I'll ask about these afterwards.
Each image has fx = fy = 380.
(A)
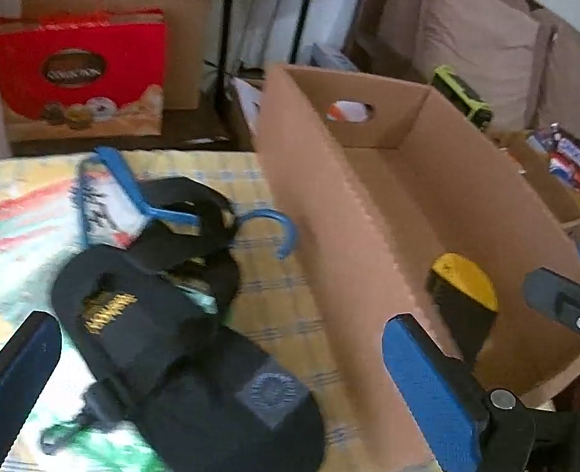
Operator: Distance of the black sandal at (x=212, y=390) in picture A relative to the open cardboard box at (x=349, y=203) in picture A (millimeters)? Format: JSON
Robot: {"value_mm": 156}
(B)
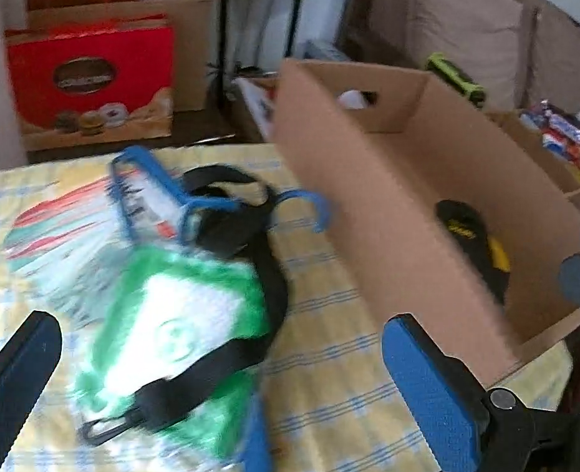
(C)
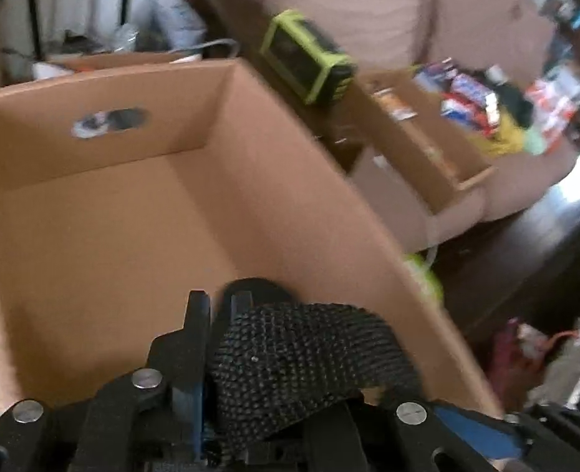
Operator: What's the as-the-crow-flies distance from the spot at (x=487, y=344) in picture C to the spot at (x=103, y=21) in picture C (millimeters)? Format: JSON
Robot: {"value_mm": 1587}
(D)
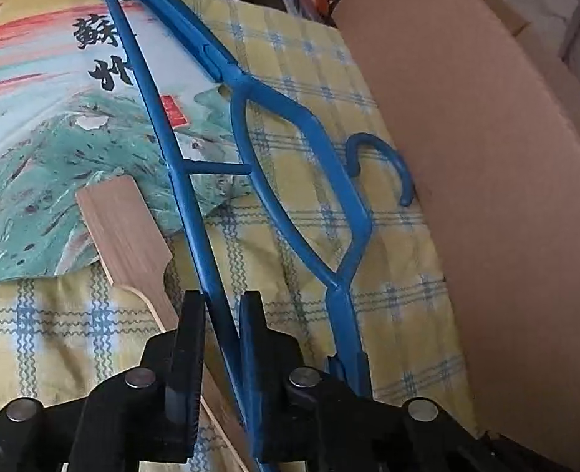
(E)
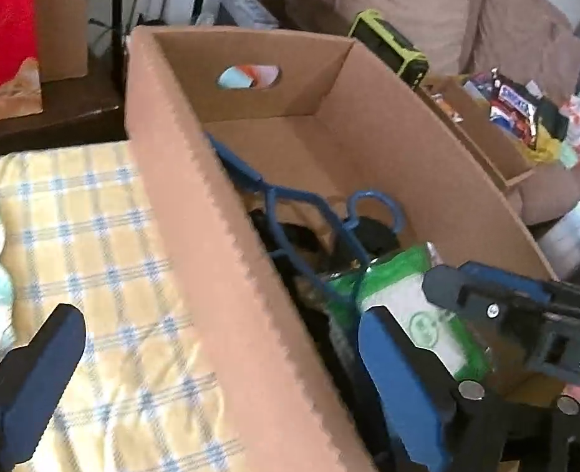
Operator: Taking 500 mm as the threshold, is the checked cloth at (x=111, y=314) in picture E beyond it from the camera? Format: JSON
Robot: {"value": false}
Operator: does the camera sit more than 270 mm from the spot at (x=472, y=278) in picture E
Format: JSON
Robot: {"value": false}
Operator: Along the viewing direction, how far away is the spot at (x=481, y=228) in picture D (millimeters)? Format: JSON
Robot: {"value_mm": 202}
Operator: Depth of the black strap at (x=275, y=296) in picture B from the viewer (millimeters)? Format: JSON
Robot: {"value_mm": 261}
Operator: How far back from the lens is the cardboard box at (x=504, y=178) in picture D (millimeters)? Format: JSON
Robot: {"value_mm": 186}
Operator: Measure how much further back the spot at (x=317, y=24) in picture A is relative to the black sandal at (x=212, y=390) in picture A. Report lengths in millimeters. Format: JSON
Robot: {"value_mm": 885}
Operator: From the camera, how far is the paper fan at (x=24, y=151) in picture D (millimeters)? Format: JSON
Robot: {"value_mm": 129}
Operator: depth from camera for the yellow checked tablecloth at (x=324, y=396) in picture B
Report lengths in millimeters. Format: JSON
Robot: {"value_mm": 277}
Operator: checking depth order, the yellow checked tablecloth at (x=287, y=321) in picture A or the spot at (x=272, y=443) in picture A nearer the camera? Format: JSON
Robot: {"value": "spot at (x=272, y=443) in picture A"}
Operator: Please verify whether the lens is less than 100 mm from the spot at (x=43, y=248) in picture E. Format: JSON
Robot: {"value": false}
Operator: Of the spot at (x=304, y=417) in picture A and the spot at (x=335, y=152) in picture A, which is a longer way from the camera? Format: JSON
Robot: {"value": "spot at (x=335, y=152) in picture A"}
